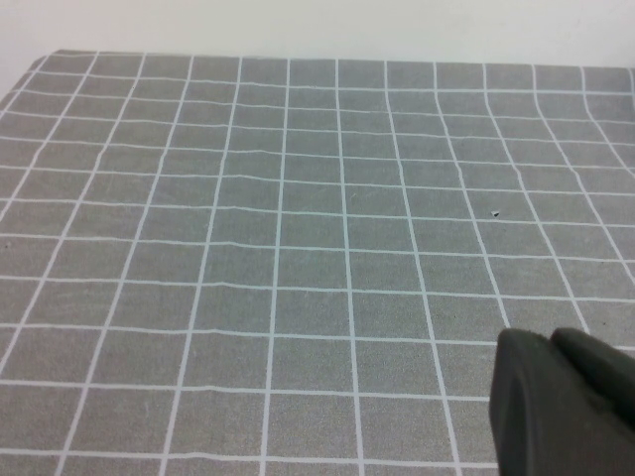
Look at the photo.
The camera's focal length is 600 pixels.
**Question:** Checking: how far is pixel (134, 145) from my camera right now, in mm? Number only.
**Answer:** 495

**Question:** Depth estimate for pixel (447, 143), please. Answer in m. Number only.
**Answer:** 0.525

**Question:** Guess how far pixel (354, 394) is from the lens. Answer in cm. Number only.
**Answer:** 33.8

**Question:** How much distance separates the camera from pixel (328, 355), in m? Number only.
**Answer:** 0.355

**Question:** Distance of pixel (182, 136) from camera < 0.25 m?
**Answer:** No.

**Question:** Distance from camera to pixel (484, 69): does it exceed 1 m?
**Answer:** No.

